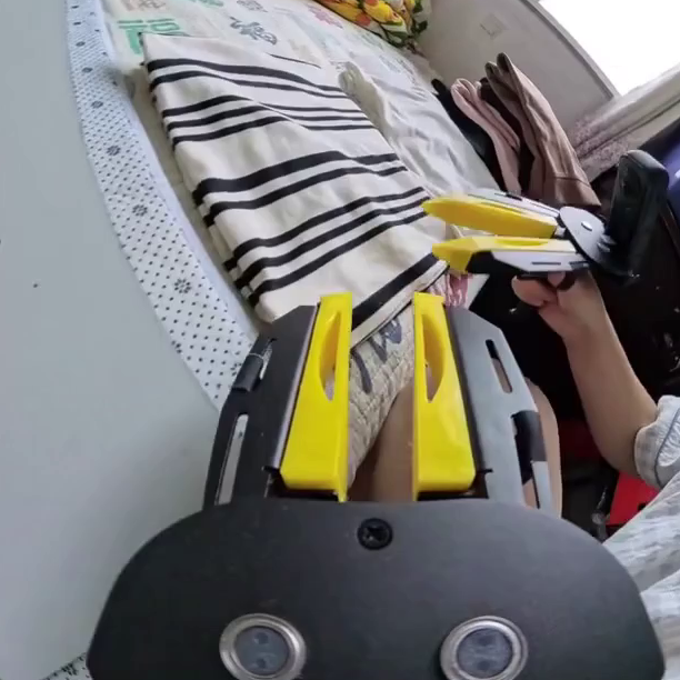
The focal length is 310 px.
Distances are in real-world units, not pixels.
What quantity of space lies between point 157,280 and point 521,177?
740 millimetres

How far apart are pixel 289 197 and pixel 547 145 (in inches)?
24.95

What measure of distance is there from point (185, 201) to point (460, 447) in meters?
0.189

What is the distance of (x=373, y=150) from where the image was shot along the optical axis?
0.297 m

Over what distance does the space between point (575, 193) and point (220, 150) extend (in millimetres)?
732

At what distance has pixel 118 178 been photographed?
0.144 metres

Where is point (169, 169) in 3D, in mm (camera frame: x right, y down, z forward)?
(-113, -102, 164)

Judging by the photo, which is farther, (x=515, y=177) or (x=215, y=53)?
(x=515, y=177)

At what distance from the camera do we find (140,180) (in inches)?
6.01

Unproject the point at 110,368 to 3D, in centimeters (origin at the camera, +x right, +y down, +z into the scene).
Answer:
(-10.3, 1.6, 12.0)

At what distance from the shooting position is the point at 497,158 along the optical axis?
0.551 m

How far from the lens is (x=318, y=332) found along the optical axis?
101 mm

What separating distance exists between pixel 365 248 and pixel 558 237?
150 mm

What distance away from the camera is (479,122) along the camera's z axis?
0.523m

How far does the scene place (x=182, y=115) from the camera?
6.62 inches

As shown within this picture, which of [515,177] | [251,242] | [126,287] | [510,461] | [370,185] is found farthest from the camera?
[515,177]

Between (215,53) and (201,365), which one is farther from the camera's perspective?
(215,53)

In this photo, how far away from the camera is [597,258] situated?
0.555 feet

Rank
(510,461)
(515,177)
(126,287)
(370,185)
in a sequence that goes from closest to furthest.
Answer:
1. (510,461)
2. (126,287)
3. (370,185)
4. (515,177)

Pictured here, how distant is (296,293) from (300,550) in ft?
0.483

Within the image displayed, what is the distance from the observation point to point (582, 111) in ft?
2.475

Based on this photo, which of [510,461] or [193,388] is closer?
[510,461]

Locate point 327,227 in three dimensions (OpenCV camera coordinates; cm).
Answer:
(-1.1, -8.1, 21.5)
